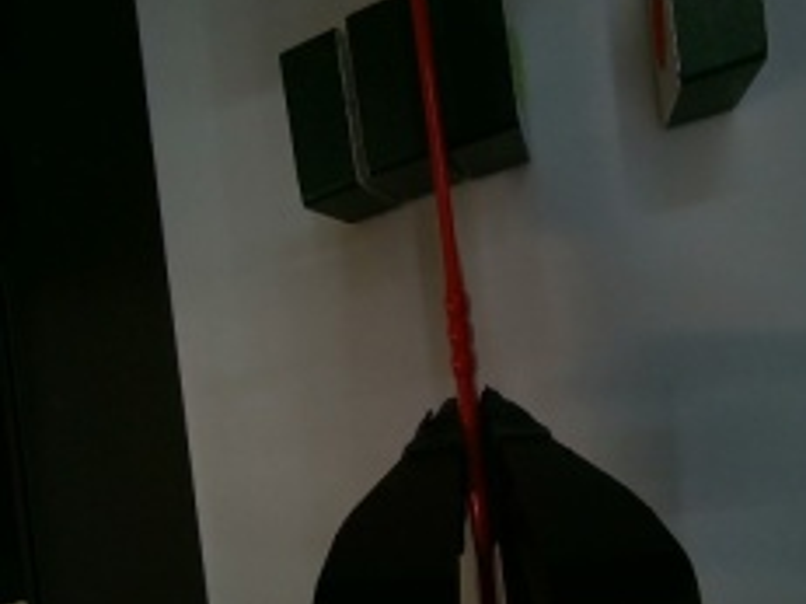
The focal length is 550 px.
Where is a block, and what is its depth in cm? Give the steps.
Pixel: (333, 176)
Edges: (295, 141), (358, 121)
Apparent size = √((358 − 295)² + (141 − 121)²) = 66 px
Actual size ≈ 2.1 cm
Depth = focal length × actual size / apparent size = 550 × 2.1 / 66 = 17.5 cm
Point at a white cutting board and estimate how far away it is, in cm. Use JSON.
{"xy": [699, 312], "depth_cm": 17.4}
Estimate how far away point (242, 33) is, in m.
0.212
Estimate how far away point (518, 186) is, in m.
0.186
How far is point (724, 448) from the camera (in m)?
0.174
